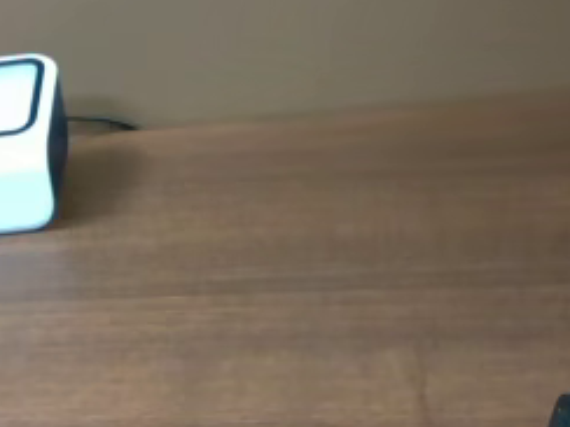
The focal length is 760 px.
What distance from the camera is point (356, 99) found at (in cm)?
63.1

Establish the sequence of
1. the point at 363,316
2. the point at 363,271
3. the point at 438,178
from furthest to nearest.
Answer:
the point at 438,178 > the point at 363,271 > the point at 363,316

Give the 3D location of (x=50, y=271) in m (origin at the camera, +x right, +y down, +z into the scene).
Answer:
(-0.145, 0.036, 0.457)

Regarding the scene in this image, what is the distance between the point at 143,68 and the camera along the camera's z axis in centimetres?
60.7

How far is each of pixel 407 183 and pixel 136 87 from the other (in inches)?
9.38

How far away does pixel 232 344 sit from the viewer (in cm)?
39.2

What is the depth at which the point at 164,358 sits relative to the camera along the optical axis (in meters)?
0.39

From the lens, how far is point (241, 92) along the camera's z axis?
0.62m

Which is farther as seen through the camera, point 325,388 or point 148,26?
point 148,26

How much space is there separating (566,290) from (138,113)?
1.187 ft

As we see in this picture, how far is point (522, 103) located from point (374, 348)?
1.026 ft

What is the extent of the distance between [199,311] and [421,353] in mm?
117

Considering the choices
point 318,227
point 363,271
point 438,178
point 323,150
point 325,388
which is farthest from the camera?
point 323,150

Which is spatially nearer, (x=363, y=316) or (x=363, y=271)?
(x=363, y=316)

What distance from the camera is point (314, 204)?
1.666 ft

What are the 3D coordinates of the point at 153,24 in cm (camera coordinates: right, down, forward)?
(-10.6, -15.1, 58.8)

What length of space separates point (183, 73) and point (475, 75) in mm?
234

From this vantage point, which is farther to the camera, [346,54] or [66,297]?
[346,54]

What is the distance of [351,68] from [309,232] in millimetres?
191

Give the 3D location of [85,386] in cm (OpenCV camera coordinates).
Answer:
(-9.9, 8.5, 37.2)

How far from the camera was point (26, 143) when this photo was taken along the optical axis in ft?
1.57

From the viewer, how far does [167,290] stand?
1.425 feet

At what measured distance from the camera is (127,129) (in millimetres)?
635
